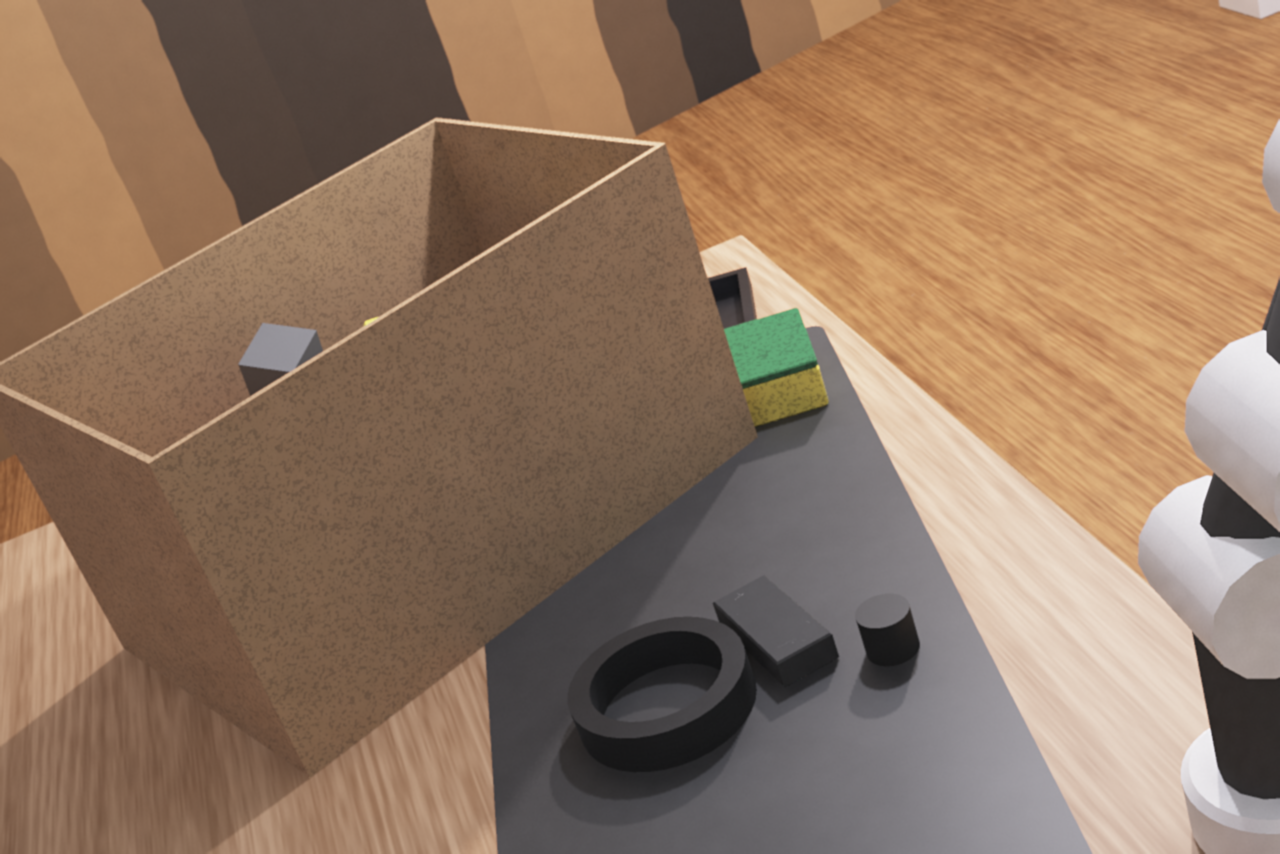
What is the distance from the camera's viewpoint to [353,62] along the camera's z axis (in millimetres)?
3595

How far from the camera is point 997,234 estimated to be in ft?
9.81

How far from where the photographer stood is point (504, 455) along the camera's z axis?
1053 mm

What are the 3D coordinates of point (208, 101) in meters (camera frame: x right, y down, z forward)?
(-0.858, -0.647, 3.467)

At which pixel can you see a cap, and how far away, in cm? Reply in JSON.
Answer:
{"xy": [887, 629], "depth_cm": 92.4}

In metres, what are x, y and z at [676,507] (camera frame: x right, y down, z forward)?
(0.024, 0.053, 1.142)

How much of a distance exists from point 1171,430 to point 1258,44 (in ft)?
4.44

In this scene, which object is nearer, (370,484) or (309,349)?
(370,484)

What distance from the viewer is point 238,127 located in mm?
3512

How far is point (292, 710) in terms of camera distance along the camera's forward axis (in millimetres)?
992

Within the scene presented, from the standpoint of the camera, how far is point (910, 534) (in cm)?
103.6

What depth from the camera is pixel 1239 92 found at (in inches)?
125.71

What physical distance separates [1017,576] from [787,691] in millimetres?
146

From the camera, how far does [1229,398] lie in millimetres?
616

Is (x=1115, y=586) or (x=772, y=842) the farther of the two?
(x=1115, y=586)

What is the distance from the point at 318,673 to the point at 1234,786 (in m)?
0.51

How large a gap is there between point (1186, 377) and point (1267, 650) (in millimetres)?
1831

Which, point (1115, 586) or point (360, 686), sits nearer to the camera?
point (1115, 586)
